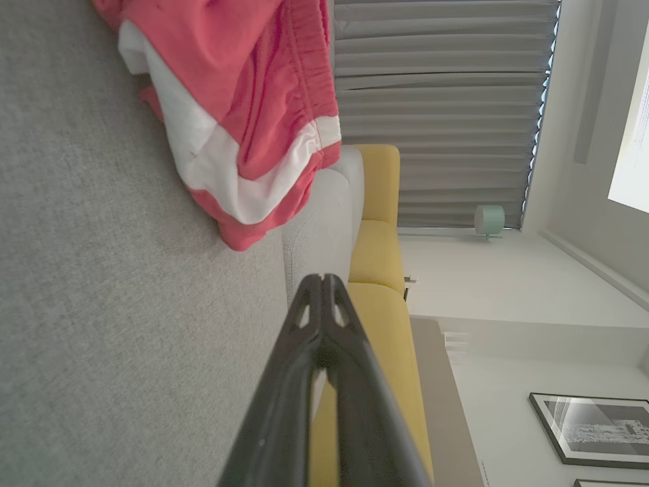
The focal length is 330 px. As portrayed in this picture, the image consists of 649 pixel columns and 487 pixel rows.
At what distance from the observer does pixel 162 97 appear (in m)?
0.12

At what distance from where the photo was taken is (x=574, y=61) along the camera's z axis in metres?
2.98

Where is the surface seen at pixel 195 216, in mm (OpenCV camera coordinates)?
(-75, -16, 192)

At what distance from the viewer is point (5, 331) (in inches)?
3.72

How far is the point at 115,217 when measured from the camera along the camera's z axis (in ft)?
0.45

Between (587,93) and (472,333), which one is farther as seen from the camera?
(587,93)

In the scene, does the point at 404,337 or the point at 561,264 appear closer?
the point at 404,337

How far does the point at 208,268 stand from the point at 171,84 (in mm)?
117

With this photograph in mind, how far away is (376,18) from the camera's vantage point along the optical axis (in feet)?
10.59

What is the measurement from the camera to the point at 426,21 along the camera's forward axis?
3187 millimetres

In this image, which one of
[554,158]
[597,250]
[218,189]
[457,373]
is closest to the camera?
[218,189]

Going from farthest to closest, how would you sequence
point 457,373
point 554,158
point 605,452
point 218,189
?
point 554,158, point 457,373, point 605,452, point 218,189

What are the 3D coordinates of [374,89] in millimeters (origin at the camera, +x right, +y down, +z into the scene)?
(517, -1569, 3433)

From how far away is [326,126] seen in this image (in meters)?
0.18

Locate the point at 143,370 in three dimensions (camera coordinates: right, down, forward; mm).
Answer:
(-85, 60, 149)

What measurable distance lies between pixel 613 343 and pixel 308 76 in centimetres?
250.8

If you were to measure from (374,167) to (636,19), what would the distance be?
2.15 m

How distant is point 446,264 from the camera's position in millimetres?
2799

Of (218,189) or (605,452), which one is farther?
(605,452)

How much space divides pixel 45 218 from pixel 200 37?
3.17 inches

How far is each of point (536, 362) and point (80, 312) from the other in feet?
7.78

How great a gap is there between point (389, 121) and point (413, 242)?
130.3 cm

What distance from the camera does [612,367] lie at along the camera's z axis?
187.9 cm
